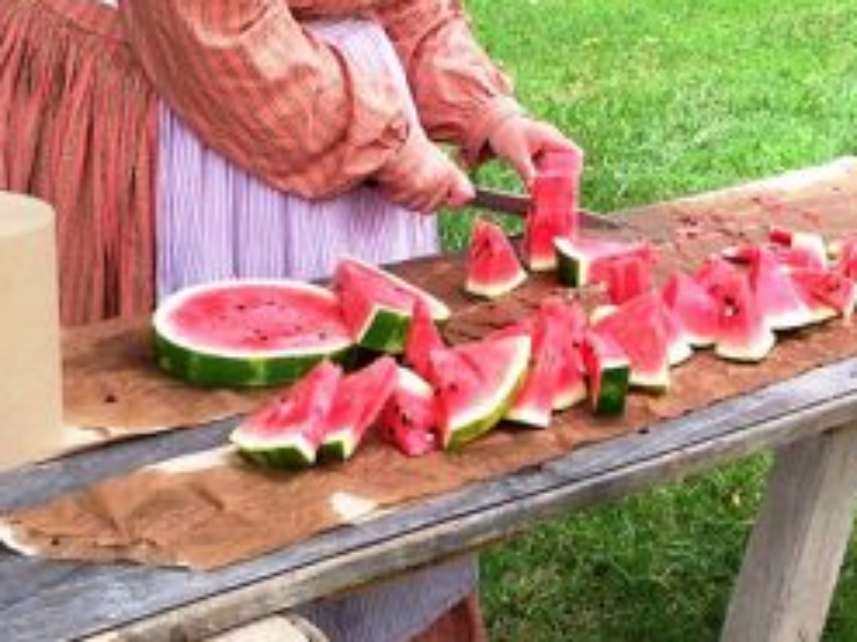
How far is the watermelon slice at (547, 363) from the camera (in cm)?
230.5
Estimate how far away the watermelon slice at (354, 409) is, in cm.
217.8
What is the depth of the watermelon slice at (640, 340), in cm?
237.5
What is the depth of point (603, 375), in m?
2.281
